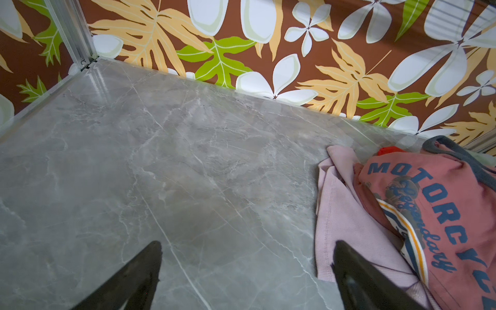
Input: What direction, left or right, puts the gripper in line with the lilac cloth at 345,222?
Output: The lilac cloth at 345,222? right.
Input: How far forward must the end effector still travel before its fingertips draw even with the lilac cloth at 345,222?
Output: Approx. 13.2 cm.
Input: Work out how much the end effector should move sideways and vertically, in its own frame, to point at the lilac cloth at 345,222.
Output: Move 15.4 cm right and 12.2 cm down.
